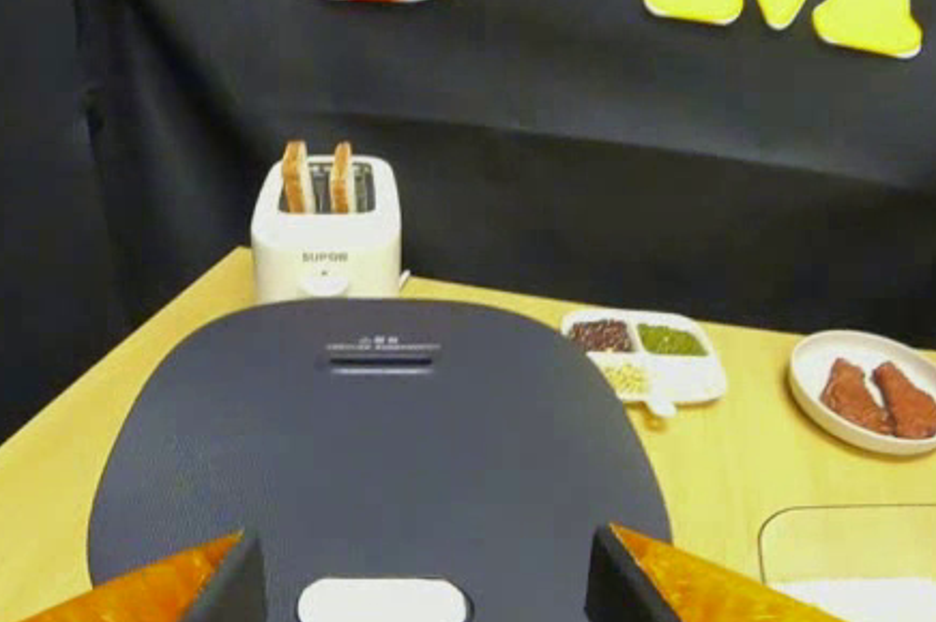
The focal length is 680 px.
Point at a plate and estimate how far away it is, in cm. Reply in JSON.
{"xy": [876, 395], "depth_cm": 56.4}
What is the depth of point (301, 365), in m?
0.273
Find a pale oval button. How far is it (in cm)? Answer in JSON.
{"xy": [383, 610], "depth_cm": 16.0}
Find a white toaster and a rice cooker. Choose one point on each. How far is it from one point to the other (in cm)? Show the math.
White toaster: at (325, 232), depth ≈ 52.2 cm
Rice cooker: at (381, 507), depth ≈ 20.1 cm
Offset across the image ≈ 13.1 cm
Depth offset = 52.2 - 20.1 = 32.1 cm
Distance = sqrt(offset across the image^2 + depth offset^2) = sqrt(13.1^2 + 32.1^2) = 34.7 cm
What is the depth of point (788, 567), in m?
0.373
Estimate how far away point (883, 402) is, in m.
0.549
